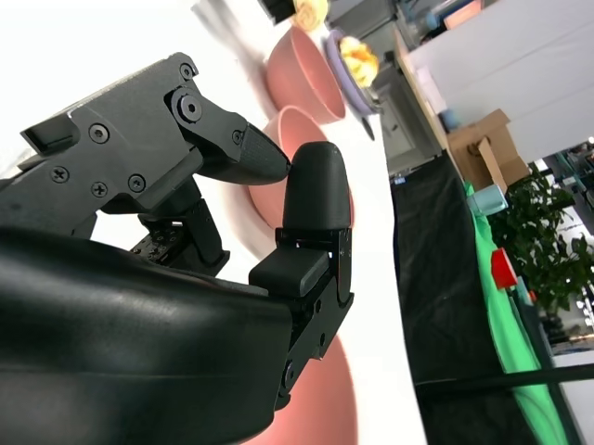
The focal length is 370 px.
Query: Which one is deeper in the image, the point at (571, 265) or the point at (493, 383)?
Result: the point at (571, 265)
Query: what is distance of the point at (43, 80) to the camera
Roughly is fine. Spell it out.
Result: twenty centimetres
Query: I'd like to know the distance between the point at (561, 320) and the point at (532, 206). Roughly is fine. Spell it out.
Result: one hundred thirty-six centimetres
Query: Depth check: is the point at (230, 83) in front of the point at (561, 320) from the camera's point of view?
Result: yep
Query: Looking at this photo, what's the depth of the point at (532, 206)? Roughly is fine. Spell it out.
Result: three hundred eight centimetres
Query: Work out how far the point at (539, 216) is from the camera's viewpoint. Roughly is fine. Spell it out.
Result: three hundred six centimetres
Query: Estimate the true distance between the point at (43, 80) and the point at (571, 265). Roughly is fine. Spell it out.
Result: three hundred forty-seven centimetres
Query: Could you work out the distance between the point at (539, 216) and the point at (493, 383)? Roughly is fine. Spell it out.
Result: two hundred eighty-nine centimetres
